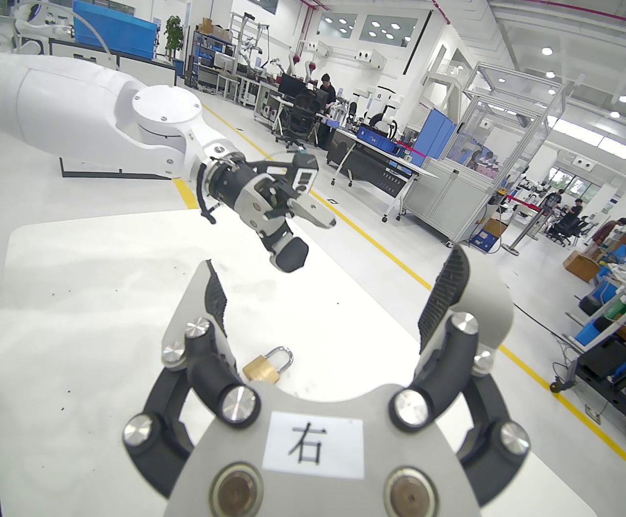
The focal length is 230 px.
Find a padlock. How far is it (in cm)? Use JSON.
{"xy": [257, 370], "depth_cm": 32.4}
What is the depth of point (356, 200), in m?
3.42
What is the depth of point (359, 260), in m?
2.14
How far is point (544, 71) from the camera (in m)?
4.46
